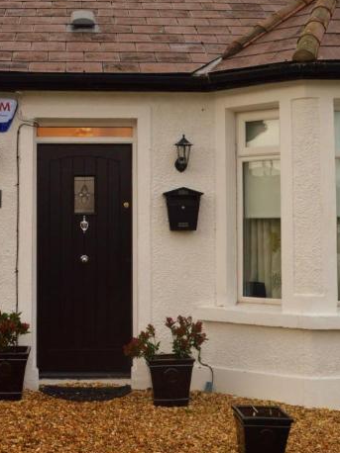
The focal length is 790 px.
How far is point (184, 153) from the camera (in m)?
7.926
